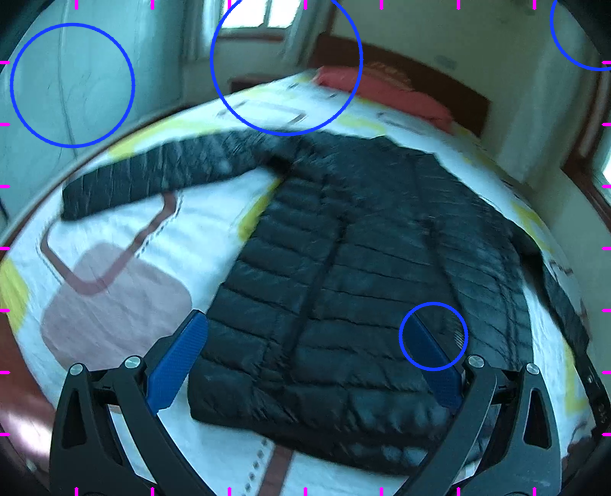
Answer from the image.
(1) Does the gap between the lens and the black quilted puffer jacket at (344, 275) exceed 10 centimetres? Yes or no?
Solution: Yes
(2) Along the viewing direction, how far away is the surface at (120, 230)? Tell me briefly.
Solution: Close to 25.8 centimetres.
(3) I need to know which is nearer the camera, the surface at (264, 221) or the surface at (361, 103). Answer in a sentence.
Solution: That's the surface at (264, 221).
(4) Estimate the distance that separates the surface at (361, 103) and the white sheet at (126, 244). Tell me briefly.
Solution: Just about 116.1 centimetres.
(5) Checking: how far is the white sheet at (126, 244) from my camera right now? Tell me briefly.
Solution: 24.8 centimetres or so.
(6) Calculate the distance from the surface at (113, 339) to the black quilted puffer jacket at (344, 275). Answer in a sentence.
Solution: It's about 27.2 centimetres.
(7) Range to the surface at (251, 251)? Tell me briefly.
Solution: 26.8 centimetres.
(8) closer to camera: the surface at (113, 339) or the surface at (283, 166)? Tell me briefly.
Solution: The surface at (113, 339).
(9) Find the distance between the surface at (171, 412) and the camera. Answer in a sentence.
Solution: The surface at (171, 412) sits about 14.0 centimetres away.
